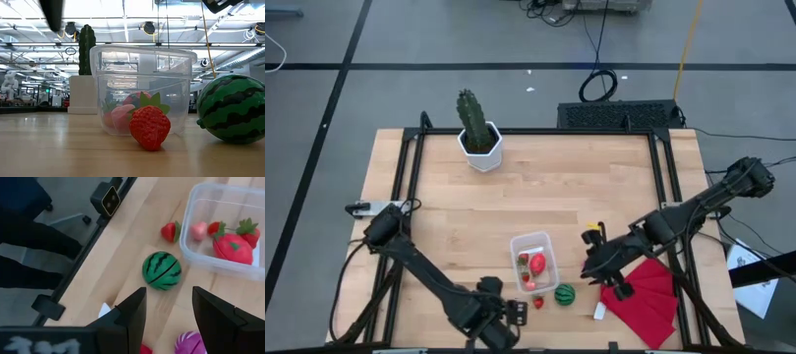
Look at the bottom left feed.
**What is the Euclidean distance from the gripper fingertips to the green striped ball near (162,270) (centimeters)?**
11.7

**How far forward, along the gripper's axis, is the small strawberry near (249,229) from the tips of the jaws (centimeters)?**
17.3

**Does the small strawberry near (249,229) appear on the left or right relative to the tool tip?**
right

